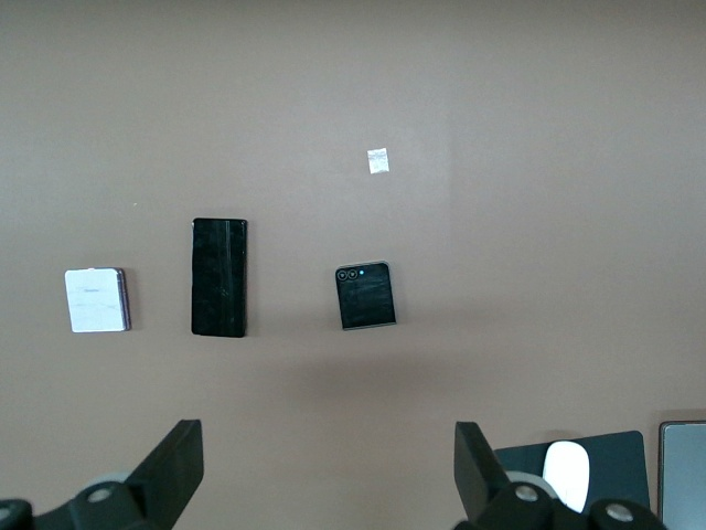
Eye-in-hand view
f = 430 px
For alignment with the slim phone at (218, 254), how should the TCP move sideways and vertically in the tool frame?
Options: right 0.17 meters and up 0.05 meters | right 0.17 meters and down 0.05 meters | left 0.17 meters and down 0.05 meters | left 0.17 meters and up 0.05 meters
left 0.17 meters and up 0.05 meters
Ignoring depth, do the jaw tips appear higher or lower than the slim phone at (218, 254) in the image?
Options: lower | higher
lower
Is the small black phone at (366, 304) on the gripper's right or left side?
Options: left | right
right
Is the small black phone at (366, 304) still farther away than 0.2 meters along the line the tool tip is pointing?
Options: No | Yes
Yes
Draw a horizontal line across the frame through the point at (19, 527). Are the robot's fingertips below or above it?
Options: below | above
above
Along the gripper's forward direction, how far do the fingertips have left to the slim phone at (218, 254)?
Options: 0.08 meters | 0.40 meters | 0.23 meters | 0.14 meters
0.40 meters
